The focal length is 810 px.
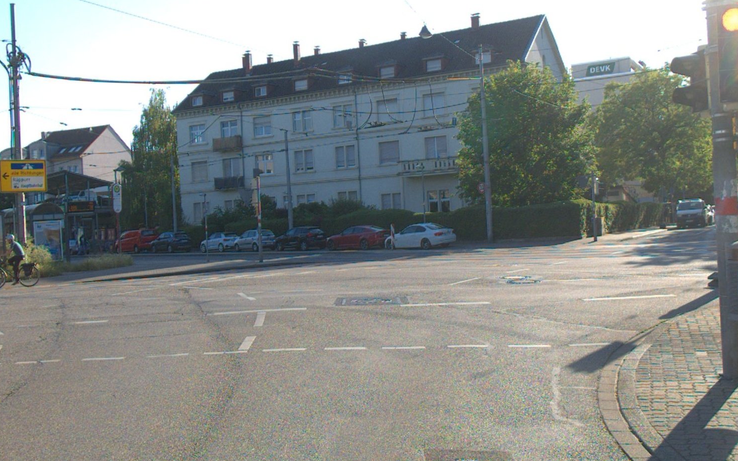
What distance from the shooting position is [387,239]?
47.1m

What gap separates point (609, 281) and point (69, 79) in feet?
78.2

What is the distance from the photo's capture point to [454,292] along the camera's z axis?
14.9 metres

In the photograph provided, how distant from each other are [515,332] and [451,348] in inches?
58.7

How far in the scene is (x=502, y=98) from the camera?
1936 inches

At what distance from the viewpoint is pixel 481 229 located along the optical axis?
4608 centimetres

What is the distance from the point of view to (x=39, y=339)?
435 inches

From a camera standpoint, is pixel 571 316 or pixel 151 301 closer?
pixel 571 316

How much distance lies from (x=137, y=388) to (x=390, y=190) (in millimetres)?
63143

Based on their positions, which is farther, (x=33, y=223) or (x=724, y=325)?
(x=33, y=223)

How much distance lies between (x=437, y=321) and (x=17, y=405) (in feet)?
19.5

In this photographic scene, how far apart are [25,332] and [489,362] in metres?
7.48

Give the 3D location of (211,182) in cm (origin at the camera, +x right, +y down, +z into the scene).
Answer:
(-1566, -452, 7951)

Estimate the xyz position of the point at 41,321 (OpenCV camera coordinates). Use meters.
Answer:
(-5.44, 1.45, 13.30)

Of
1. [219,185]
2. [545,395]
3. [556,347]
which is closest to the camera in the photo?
[545,395]

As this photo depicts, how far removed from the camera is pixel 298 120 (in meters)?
74.9

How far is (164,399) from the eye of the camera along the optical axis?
23.1ft

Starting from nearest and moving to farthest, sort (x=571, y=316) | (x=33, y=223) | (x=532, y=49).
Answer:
(x=571, y=316) < (x=33, y=223) < (x=532, y=49)

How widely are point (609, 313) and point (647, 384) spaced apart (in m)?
4.61

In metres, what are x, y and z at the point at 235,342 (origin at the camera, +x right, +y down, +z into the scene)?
(-1.68, 1.33, 10.08)

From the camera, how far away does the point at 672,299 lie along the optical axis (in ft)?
42.5

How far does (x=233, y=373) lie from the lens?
8031mm

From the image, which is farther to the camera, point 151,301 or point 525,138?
point 525,138
